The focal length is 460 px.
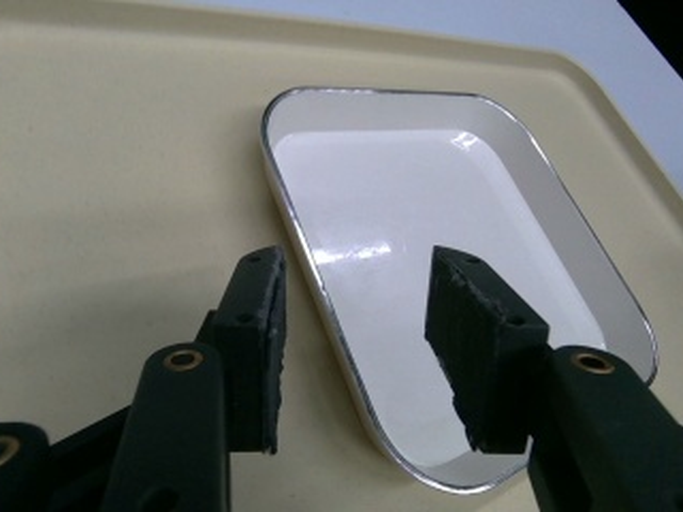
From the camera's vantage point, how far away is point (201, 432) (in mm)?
55

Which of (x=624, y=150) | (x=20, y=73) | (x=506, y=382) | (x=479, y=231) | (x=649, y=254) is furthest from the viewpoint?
(x=624, y=150)

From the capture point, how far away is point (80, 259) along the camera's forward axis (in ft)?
0.439

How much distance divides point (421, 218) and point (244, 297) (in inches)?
5.46

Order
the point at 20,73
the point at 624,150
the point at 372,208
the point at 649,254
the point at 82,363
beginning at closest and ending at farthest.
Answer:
the point at 82,363
the point at 20,73
the point at 372,208
the point at 649,254
the point at 624,150

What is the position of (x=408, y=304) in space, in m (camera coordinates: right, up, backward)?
(0.026, -0.019, -0.182)

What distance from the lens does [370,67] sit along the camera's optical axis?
0.790 feet

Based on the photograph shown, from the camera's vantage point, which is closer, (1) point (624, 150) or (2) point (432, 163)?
(2) point (432, 163)

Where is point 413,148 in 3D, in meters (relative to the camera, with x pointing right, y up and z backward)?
(0.034, 0.052, -0.227)

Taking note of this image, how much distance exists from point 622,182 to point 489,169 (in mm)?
119

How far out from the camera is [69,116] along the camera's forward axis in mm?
153

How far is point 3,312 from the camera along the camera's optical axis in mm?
118

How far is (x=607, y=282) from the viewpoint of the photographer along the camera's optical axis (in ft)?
0.714

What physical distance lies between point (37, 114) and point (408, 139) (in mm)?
156

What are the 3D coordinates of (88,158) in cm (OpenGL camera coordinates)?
(-8.4, 3.2, -15.0)

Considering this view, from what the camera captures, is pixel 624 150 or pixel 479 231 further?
pixel 624 150

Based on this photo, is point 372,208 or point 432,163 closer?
point 372,208

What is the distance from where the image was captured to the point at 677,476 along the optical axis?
0.048 metres

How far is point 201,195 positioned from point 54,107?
5.7 cm

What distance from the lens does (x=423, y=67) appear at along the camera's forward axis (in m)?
0.264

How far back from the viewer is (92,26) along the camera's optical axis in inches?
6.73

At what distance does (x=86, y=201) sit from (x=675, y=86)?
52.2 cm

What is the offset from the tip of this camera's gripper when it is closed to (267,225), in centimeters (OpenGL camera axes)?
(-3.1, 1.9, -5.5)

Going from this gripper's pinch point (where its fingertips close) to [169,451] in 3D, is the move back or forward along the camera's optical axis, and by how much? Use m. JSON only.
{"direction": "back", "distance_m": 0.062}

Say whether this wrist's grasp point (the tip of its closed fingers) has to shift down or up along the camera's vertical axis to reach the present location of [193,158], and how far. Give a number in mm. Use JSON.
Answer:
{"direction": "up", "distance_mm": 43}

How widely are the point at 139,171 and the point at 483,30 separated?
10.96 inches

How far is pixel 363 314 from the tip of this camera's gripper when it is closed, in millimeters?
58
